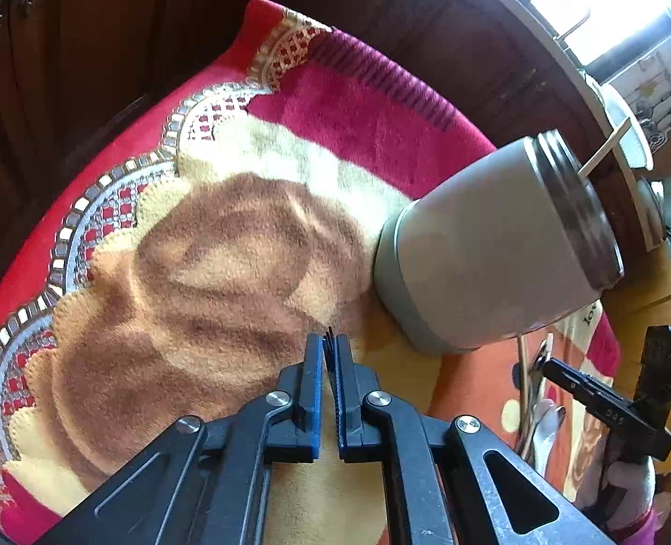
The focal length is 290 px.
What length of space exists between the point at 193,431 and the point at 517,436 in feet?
0.894

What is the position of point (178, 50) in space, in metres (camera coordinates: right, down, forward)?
(-0.399, -0.580, 0.494)

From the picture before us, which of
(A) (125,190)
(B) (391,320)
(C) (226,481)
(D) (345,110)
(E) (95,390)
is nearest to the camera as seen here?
(C) (226,481)

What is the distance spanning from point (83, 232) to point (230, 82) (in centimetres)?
15.9

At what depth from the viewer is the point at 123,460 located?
0.078 metres

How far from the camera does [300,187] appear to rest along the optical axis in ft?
0.560

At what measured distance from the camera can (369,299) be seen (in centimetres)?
16.5

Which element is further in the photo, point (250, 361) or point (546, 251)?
point (250, 361)

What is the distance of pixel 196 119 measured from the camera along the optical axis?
156 millimetres

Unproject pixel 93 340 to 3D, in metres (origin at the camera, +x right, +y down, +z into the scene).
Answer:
(-0.108, 0.030, 0.092)

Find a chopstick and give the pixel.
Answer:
(597, 157)

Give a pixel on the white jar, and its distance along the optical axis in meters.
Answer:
(493, 246), 0.108 meters

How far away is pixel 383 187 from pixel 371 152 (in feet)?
0.096

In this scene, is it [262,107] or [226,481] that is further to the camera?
[262,107]

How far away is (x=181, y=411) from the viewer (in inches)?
3.98

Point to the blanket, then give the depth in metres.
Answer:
(236, 251), 0.140 metres

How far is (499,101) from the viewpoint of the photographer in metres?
0.660

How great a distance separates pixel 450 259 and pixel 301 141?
0.127 m

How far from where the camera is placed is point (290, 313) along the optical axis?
0.141 m

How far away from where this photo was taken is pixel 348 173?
19.0 cm
